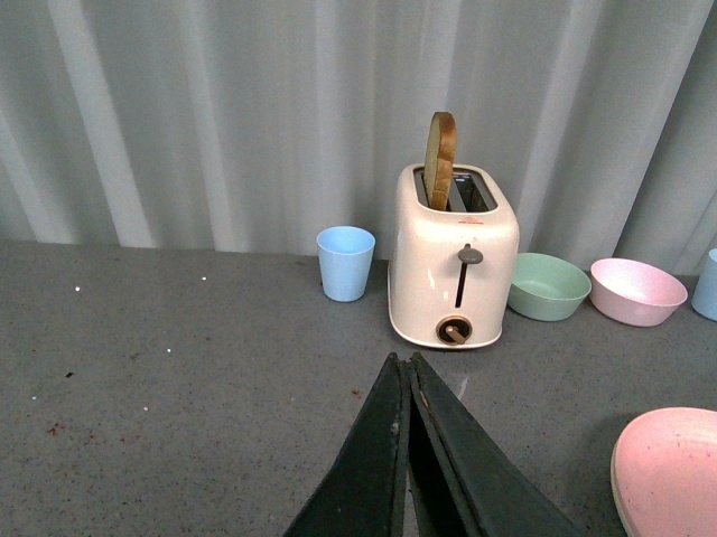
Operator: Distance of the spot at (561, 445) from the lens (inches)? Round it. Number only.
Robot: 17
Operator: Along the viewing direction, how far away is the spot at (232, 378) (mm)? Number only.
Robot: 485
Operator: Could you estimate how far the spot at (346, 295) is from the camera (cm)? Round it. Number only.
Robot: 61
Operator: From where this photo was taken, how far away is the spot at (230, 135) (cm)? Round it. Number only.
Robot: 63
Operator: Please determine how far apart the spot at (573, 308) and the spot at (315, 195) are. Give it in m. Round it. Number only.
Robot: 0.39
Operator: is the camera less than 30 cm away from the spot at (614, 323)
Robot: No.
